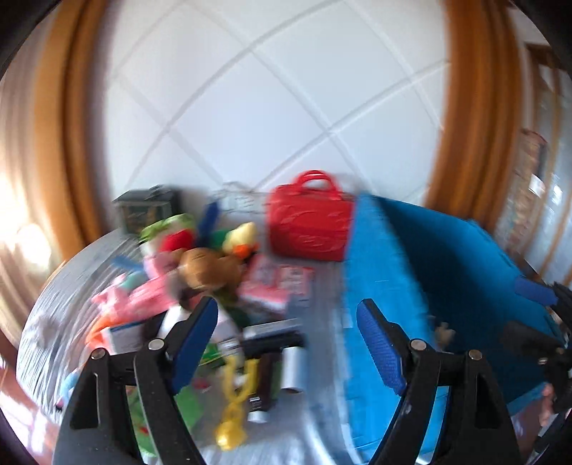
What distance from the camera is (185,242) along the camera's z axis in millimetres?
567

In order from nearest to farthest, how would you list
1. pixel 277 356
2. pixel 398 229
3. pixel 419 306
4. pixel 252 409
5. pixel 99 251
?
pixel 419 306 → pixel 252 409 → pixel 277 356 → pixel 398 229 → pixel 99 251

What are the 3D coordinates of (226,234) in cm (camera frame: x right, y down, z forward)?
(-18.0, -2.3, 65.8)

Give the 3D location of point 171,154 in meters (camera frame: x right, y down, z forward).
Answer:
(-0.435, -0.331, 0.709)

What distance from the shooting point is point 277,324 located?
1.557 feet

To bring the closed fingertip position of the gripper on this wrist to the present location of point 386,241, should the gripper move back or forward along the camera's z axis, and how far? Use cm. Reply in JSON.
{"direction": "forward", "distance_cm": 19.7}

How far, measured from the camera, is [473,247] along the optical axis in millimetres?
467

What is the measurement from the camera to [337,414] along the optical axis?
33.4cm

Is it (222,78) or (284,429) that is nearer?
(284,429)

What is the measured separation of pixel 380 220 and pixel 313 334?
0.32 m

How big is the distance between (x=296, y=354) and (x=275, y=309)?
12.0 centimetres

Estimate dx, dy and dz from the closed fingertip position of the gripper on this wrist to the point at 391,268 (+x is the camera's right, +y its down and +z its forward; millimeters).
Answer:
(147, 2, 147)

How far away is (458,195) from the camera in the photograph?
0.65 meters

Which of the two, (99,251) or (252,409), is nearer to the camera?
(252,409)

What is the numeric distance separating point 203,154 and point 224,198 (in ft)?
0.62

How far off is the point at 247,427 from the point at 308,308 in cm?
35.6

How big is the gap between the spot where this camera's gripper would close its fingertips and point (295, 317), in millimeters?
453

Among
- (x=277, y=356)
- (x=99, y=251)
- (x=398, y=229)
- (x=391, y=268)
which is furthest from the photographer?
(x=99, y=251)

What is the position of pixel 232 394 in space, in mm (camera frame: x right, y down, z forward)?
(-100, 286, 334)

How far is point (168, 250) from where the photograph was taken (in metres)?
0.53

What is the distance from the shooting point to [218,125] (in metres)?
0.67

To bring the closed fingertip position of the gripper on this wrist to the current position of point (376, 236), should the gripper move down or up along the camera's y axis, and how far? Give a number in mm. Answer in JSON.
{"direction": "up", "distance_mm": 44}

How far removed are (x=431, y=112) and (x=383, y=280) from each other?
77.8 centimetres

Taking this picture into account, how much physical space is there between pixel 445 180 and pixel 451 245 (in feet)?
0.91

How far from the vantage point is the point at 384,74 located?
0.56m

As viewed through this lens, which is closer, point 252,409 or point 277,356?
point 252,409

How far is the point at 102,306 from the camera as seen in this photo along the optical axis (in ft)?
1.35
